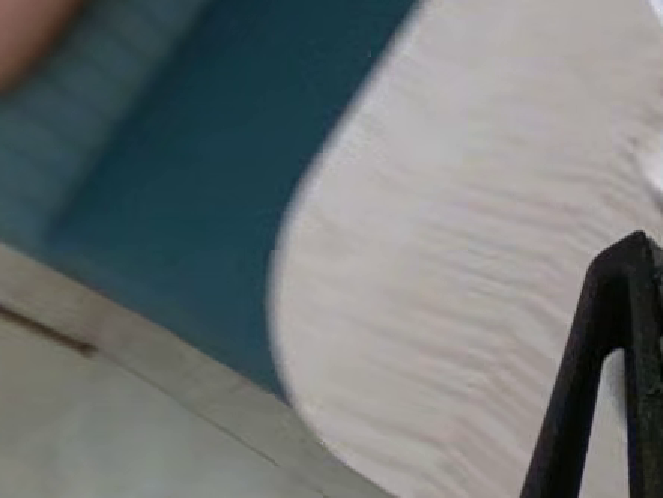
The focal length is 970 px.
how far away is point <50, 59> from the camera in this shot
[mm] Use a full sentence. From the lens, point <50, 59> is about 1232 mm away.
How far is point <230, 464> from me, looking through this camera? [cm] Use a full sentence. Point <230, 464> has a depth from the camera of 161.5 cm.
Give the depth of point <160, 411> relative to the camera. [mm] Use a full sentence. Looking through the camera, point <160, 411> is about 1742 mm away.
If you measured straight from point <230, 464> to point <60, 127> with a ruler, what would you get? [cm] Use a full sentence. The segment joining point <230, 464> and point <60, 127> has a length of 61.8 cm.
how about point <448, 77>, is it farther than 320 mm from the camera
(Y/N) Y
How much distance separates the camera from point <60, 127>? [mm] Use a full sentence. Looking through the camera, point <60, 127> is about 1266 mm away.
